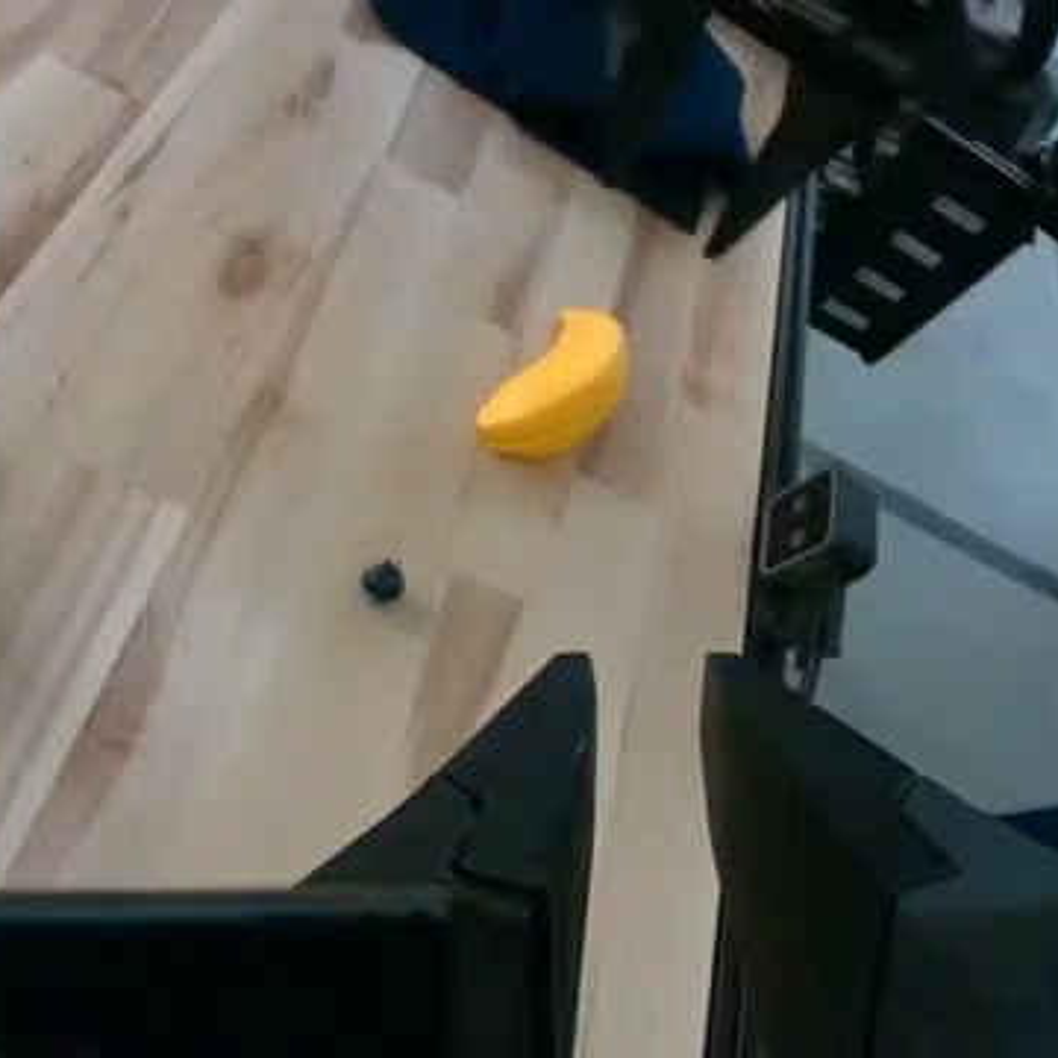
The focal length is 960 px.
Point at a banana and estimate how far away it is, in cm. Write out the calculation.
Position in the image: (556, 389)
Edge pixels: (526, 364), (600, 428)
Span in pixels = sqrt((600 - 526)**2 + (428 - 364)**2) = 98 px
Real span ~ 4.1 cm
Distance from the camera = focal length * real span / span in pixels = 960 * 4.1 / 98 = 40.2 cm
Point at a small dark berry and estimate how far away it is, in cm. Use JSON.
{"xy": [389, 577], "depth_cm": 34.2}
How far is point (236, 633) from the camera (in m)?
0.32
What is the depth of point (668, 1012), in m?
0.33
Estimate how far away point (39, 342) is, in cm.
33.0
